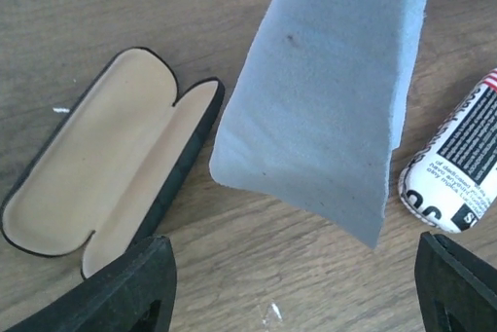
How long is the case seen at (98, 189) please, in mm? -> 156
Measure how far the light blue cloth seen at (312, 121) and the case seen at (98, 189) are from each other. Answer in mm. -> 249
